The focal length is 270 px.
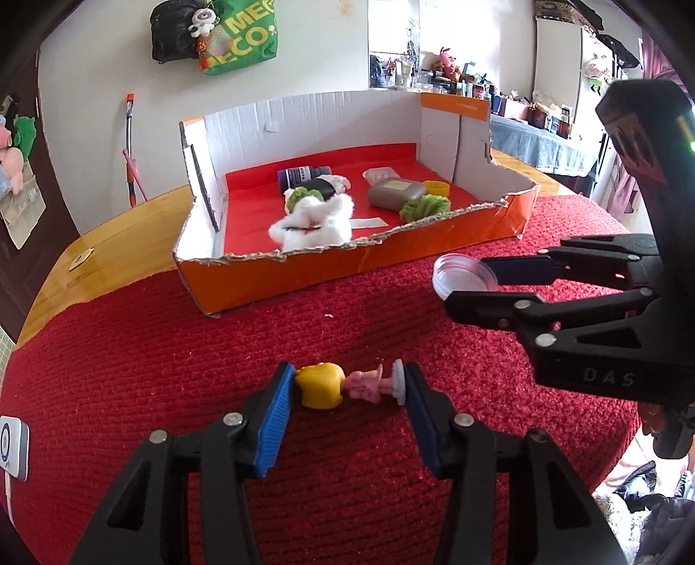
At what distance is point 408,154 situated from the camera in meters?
0.323

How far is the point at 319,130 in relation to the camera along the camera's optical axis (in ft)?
0.897

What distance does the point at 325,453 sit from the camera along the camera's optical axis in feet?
0.332

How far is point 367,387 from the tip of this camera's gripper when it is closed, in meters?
0.024

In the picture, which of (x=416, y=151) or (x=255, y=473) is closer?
(x=255, y=473)

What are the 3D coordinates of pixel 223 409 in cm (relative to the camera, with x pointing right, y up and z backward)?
(-6.2, -5.3, -11.4)

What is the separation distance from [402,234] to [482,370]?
0.287 ft

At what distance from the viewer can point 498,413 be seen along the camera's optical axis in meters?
0.107

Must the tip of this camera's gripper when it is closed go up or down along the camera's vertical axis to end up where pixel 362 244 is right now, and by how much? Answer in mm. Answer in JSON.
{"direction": "up", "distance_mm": 63}

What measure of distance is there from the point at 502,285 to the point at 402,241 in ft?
0.235

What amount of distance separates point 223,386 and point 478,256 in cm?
19.4

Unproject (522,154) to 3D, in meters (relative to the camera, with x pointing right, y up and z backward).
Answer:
(0.689, 0.580, -0.770)

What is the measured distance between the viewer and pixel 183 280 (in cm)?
13.0

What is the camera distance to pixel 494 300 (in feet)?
0.370

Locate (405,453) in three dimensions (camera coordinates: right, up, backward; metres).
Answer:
(0.024, -0.065, -0.100)

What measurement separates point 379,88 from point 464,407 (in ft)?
4.779

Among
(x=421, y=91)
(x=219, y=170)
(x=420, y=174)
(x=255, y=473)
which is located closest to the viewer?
(x=255, y=473)

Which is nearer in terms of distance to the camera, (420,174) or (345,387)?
(345,387)

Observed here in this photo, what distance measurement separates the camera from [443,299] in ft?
0.485

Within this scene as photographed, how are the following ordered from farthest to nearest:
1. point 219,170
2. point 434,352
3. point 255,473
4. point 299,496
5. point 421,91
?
point 421,91 → point 219,170 → point 434,352 → point 299,496 → point 255,473

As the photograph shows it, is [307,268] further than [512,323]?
Yes

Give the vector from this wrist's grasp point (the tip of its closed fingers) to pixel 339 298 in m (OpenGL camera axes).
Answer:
(-0.005, 0.037, -0.032)

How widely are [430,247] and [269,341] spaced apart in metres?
0.122

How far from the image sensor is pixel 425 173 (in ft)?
0.988

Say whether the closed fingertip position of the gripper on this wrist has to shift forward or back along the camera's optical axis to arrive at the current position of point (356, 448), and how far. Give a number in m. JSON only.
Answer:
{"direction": "back", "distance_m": 0.028}

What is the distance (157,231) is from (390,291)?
28.4cm

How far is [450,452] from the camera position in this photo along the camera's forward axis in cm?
6.7
